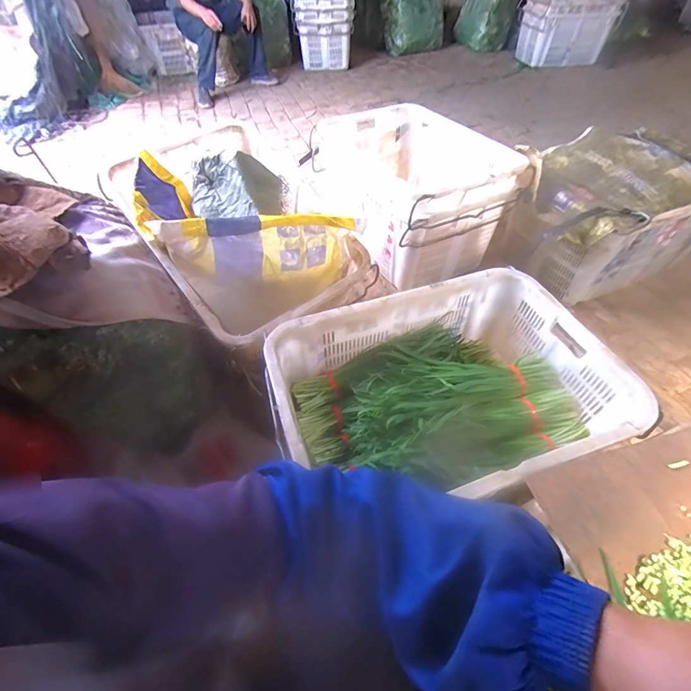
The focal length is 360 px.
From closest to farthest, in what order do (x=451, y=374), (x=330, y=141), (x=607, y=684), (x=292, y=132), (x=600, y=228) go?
1. (x=607, y=684)
2. (x=451, y=374)
3. (x=600, y=228)
4. (x=330, y=141)
5. (x=292, y=132)

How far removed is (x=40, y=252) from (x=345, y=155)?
1219 millimetres

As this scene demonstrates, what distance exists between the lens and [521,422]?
819 mm

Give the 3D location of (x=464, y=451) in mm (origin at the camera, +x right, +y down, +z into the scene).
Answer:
(250, 223, 766)

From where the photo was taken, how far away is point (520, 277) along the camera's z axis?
909mm

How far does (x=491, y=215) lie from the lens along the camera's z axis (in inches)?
48.24

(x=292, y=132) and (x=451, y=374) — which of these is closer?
(x=451, y=374)

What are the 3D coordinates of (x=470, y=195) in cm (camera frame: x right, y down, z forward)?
(38.0, -45.7, 110.8)

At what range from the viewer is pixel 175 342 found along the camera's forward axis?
838mm

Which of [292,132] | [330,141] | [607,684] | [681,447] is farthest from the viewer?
[292,132]

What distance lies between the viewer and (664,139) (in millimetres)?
1399

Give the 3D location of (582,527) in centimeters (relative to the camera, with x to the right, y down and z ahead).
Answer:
(34.9, 26.7, 53.6)

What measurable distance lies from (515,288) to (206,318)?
771mm

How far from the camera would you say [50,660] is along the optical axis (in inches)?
6.06

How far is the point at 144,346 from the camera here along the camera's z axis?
2.576 feet

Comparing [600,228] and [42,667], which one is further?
[600,228]

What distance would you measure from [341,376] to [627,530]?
0.604 meters

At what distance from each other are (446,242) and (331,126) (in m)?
0.635

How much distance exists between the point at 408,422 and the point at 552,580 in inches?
22.31

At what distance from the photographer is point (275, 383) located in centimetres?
72.3

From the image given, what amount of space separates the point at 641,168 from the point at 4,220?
5.449ft

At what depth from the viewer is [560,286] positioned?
1302 mm

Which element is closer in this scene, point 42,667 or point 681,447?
point 42,667
